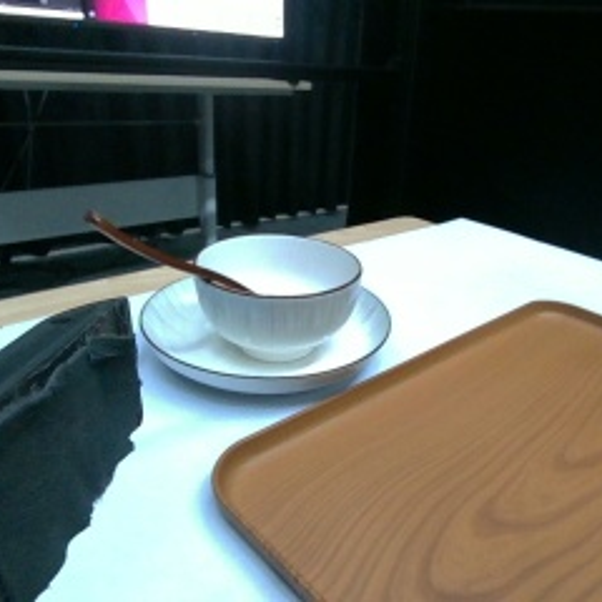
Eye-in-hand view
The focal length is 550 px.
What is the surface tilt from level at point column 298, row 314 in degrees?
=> 79 deg
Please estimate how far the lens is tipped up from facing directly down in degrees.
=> 66 deg
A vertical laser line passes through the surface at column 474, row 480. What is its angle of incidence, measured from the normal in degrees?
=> 0 deg
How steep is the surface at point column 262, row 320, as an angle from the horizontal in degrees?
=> 76 deg
